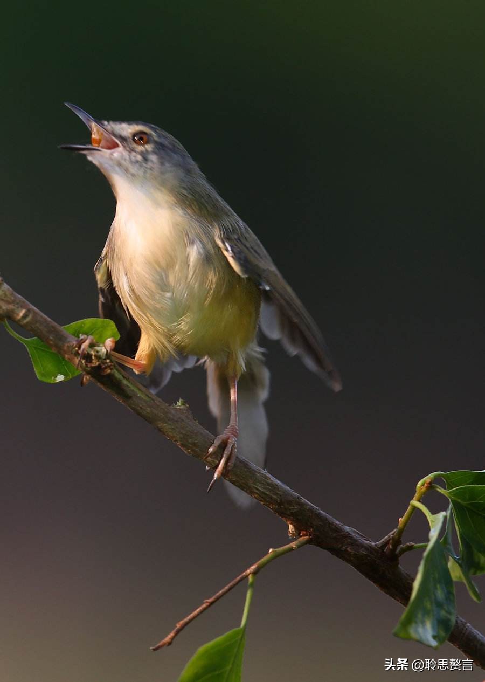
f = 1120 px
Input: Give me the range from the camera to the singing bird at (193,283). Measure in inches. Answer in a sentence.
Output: Relative to the camera, the singing bird at (193,283) sits at a depth of 11.2 inches.
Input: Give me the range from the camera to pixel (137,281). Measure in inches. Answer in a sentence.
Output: Relative to the camera, pixel (137,281) sits at a depth of 11.2 inches.
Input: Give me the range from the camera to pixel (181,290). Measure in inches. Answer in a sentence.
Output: Relative to the camera, pixel (181,290) sits at a depth of 11.2 inches.
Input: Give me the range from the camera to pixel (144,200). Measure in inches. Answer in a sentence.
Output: Relative to the camera, pixel (144,200) sits at a depth of 11.4 inches.
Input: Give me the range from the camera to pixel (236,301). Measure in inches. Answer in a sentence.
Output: Relative to the camera, pixel (236,301) sits at a depth of 11.6 inches.
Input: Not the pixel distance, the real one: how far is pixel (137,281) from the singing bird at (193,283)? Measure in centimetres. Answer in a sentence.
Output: In the real scene, pixel (137,281) and the singing bird at (193,283) are separated by 1.4 centimetres, point to point.
